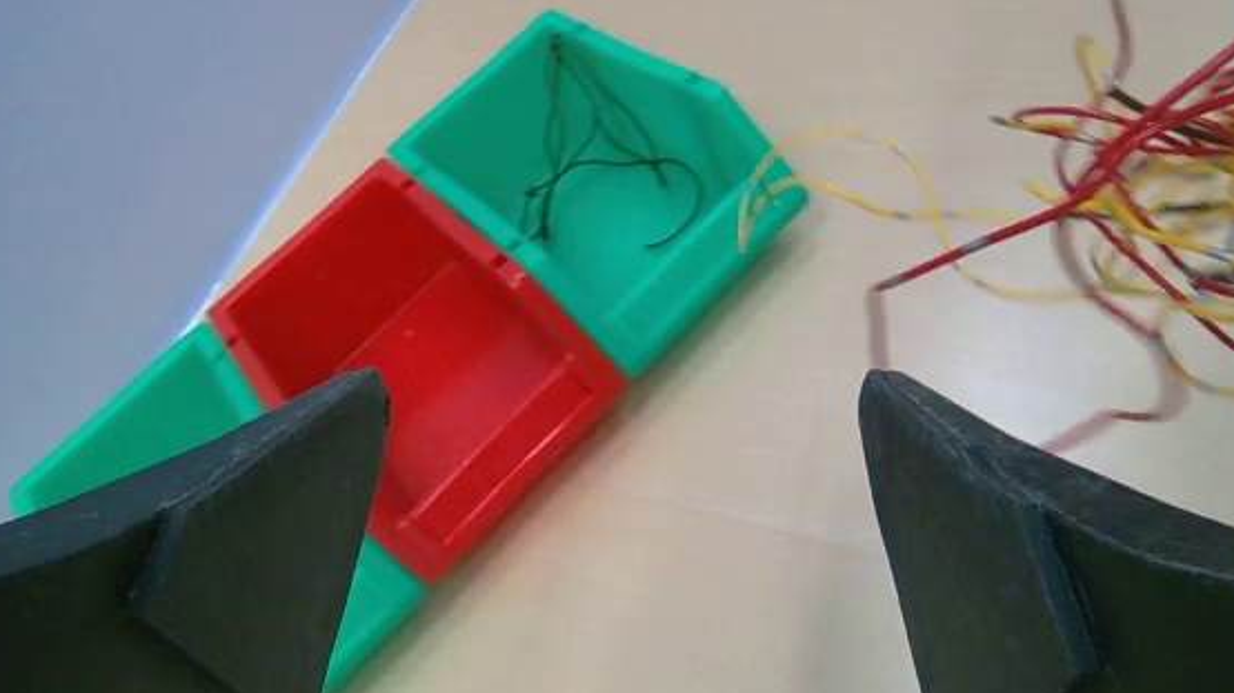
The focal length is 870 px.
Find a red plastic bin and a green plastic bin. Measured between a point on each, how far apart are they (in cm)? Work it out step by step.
Red plastic bin: at (390, 285), depth ~ 48.0 cm
Green plastic bin: at (563, 123), depth ~ 49.0 cm
Difference in the image plane ~ 13.2 cm
Depth difference = 49.0 - 48.0 = 1.0 cm
Distance = sqrt(difference in the image plane**2 + depth difference**2) = sqrt(13.2**2 + 1.0**2) = 13.2 cm
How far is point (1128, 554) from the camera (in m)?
0.070
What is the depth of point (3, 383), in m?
0.484
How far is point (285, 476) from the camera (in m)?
0.111
